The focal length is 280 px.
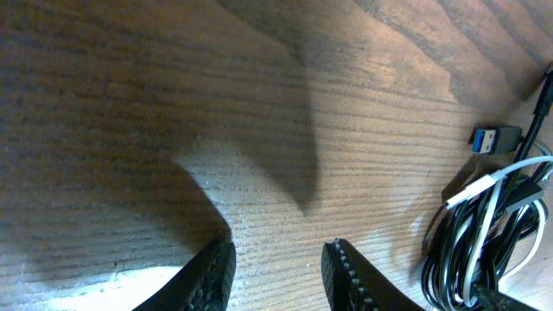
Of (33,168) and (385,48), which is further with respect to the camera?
(385,48)

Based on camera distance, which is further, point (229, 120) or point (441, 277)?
point (441, 277)

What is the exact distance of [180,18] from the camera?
0.210 ft

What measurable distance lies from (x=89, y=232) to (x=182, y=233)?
0.081 feet

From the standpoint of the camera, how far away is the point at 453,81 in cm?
12.2

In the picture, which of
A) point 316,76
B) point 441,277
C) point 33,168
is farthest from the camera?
point 441,277

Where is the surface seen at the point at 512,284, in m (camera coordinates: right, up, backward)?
(0.283, -0.155, -0.335)

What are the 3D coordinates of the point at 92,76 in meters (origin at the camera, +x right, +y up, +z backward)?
(-0.040, 0.017, -0.060)

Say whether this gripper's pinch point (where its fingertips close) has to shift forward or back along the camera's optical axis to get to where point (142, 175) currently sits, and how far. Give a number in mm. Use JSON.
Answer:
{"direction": "back", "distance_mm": 21}

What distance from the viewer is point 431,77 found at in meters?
0.114

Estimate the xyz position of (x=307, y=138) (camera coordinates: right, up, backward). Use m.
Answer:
(0.010, 0.006, -0.095)

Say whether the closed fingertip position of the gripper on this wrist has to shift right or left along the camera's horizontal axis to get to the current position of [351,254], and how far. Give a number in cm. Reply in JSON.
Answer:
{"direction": "right", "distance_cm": 2.2}

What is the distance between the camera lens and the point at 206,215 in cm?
8.8

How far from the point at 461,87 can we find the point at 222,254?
125 millimetres

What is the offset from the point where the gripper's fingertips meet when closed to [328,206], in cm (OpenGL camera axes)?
(2.2, 1.3, -1.9)

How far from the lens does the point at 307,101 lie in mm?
89

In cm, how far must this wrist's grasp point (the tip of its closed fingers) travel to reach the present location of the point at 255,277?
2.3

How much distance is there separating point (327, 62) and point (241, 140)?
36 millimetres

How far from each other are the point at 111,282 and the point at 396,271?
152 mm

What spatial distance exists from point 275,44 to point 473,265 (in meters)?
0.171

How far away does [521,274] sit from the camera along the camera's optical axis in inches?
13.17

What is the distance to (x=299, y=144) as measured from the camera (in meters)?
0.095

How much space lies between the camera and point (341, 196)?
4.57 inches

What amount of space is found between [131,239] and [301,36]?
0.076 metres

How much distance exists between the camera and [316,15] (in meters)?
0.079

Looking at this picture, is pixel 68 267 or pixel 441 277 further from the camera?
pixel 441 277

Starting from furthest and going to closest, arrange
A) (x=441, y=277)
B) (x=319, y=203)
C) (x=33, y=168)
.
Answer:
(x=441, y=277), (x=319, y=203), (x=33, y=168)
